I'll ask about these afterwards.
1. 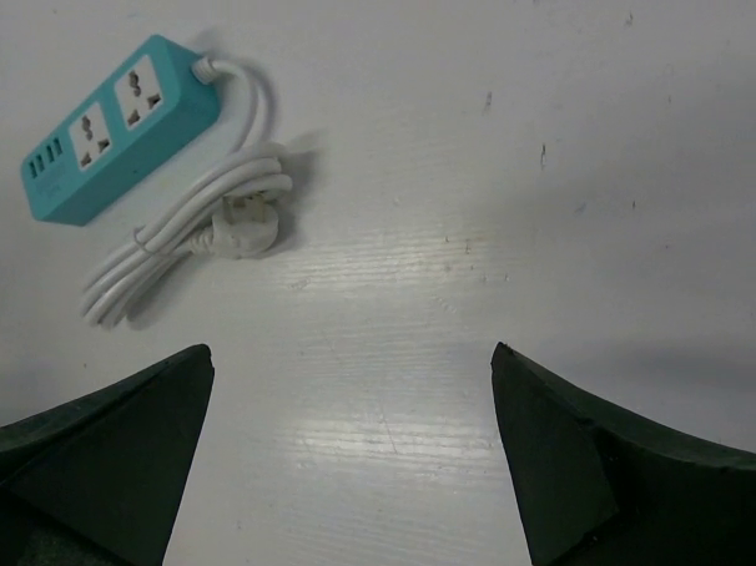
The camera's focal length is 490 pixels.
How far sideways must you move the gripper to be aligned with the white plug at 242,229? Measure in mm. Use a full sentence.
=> The lateral offset of the white plug at 242,229 from the gripper fingertips is 61 mm left.
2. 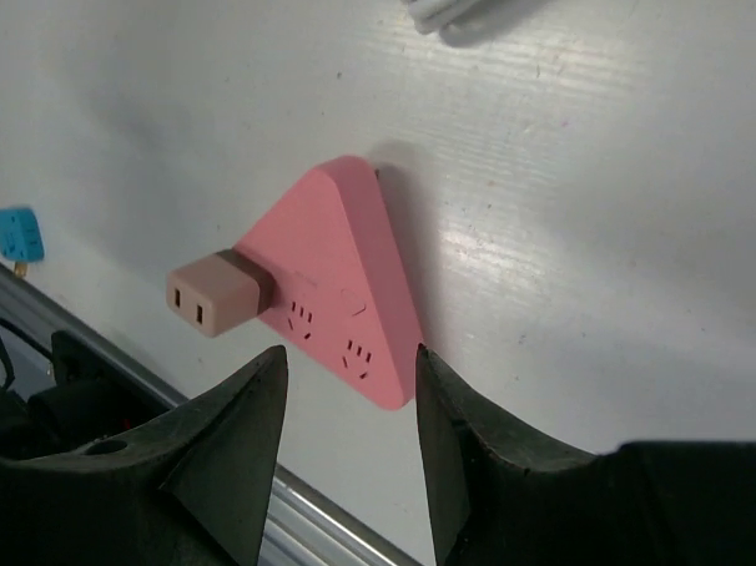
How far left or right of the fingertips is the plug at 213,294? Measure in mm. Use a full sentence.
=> The left-right offset of the plug at 213,294 with respect to the end effector is 75 mm left.
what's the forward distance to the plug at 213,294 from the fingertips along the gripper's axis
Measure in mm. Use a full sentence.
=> To be level with the plug at 213,294, the gripper must still advance 82 mm.
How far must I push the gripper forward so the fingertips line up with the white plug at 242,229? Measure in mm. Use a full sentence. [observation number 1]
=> Ignoring sideways offset, the white plug at 242,229 is ahead of the fingertips along the tool axis by 110 mm.
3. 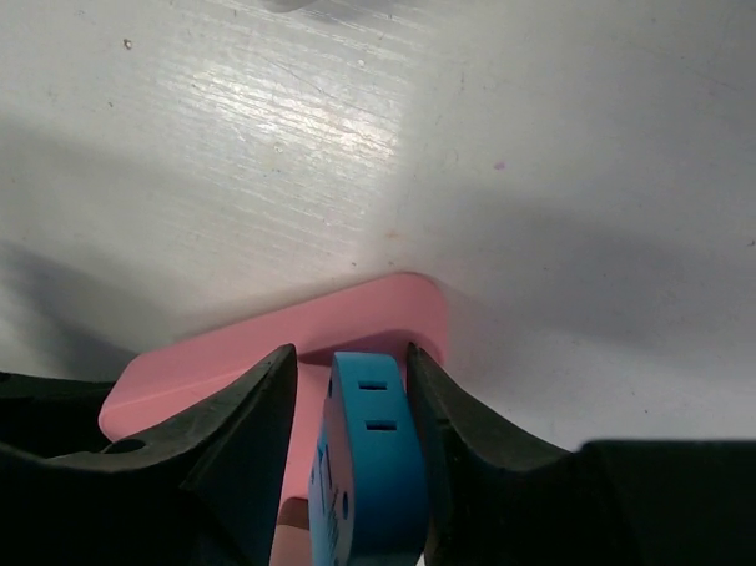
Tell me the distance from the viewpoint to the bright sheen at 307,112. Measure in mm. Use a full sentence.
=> The estimated depth of the bright sheen at 307,112 from the camera is 148 mm.
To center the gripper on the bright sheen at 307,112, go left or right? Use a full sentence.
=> To line up with the bright sheen at 307,112, the gripper must shift left.
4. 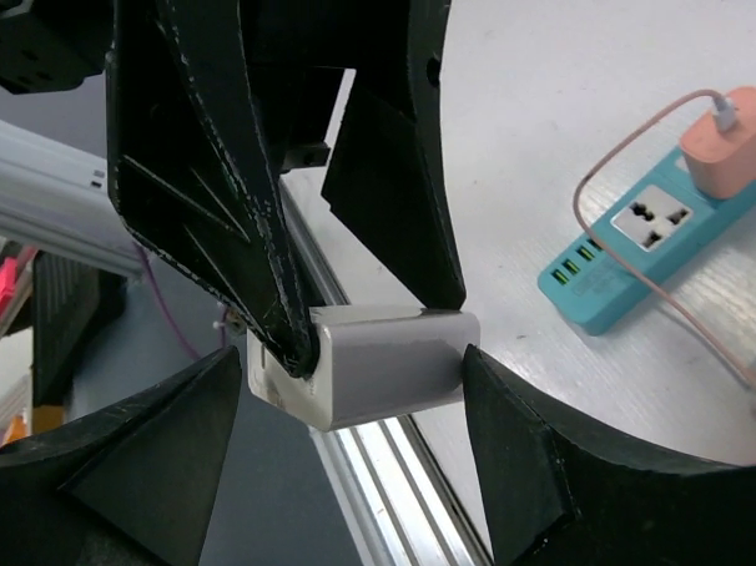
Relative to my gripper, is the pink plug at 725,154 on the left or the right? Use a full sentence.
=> Relative to the gripper, the pink plug at 725,154 is on the right.
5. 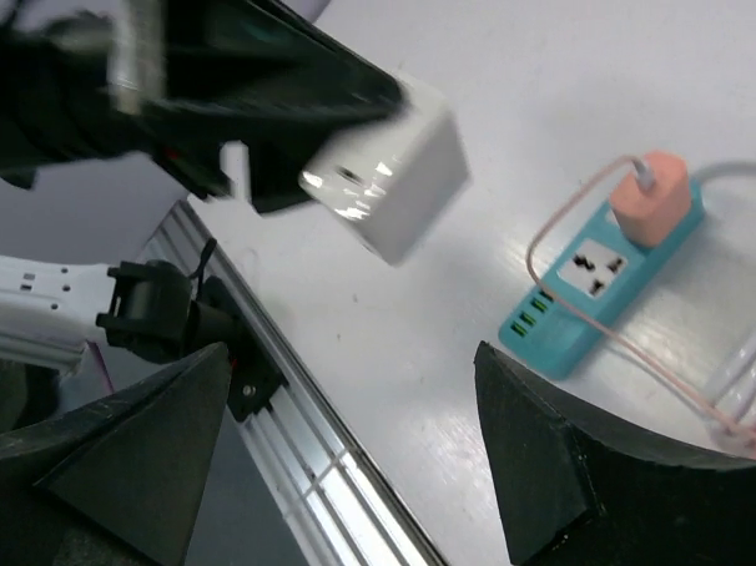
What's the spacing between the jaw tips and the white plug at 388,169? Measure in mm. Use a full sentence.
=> The white plug at 388,169 sits 65 mm from the gripper's fingertips.
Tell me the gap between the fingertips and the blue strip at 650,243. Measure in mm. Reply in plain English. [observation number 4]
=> Straight-line range from the fingertips to the blue strip at 650,243: 235 mm.
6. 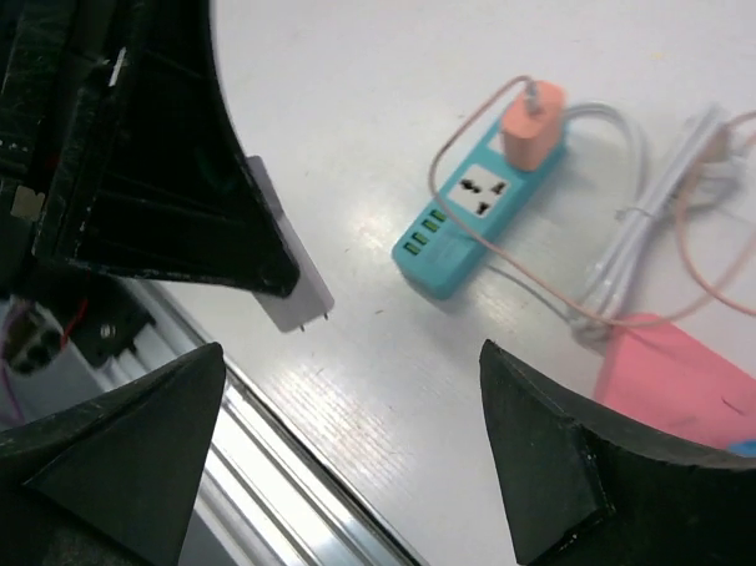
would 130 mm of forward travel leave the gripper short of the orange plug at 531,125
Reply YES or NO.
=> YES.
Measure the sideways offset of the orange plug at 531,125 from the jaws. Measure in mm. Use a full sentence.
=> Taken left-right from the claw, the orange plug at 531,125 is located 110 mm right.
